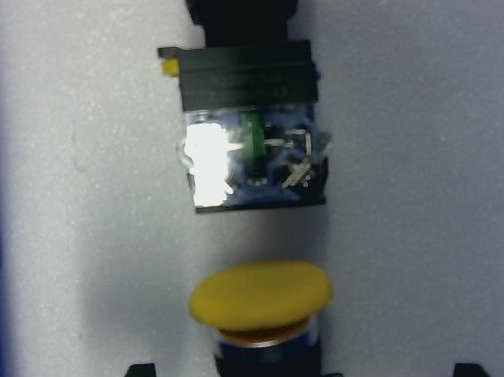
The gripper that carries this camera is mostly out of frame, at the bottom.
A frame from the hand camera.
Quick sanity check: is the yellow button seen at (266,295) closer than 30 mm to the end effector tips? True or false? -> False
